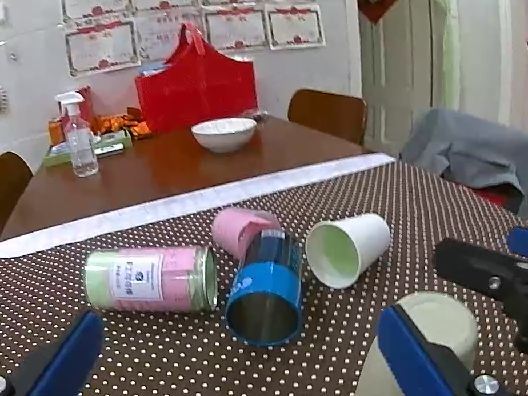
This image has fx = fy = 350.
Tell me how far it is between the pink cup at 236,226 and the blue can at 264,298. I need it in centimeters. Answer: My estimate is 13.4cm.
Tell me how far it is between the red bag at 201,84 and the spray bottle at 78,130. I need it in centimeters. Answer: My estimate is 50.6cm.
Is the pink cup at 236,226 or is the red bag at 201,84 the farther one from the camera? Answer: I think the red bag.
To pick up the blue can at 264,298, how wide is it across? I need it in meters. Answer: It's about 0.062m across.
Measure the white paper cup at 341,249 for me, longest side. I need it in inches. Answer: Approximately 3.9in.
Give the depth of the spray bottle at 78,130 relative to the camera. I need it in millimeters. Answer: Close to 813mm.
